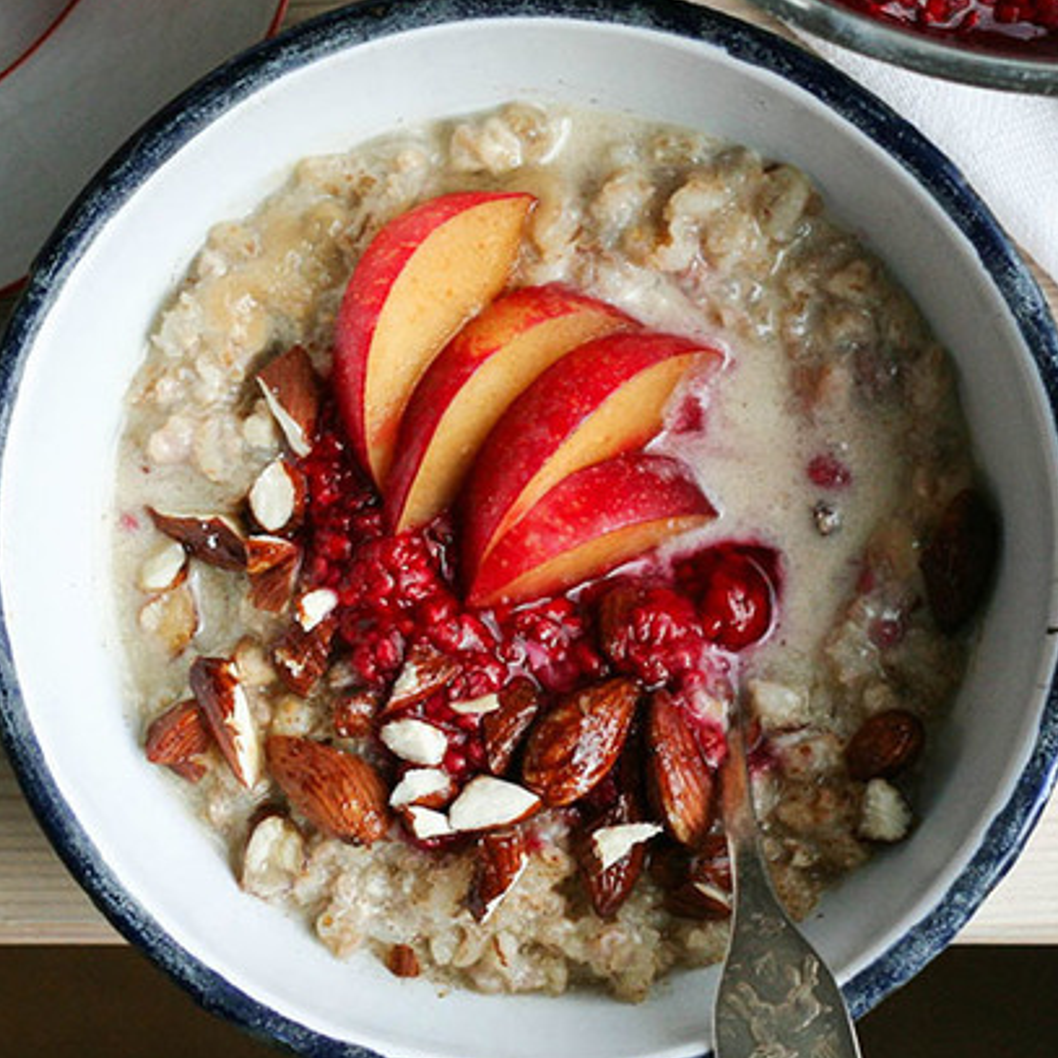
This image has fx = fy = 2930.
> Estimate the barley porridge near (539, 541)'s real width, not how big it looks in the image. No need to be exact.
About 133 mm.
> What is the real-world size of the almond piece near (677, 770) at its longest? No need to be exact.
Probably 23 mm.
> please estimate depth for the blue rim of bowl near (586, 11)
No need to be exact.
Roughly 423 mm.
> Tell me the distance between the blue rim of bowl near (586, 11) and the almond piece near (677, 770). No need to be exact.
Estimated: 112 mm.
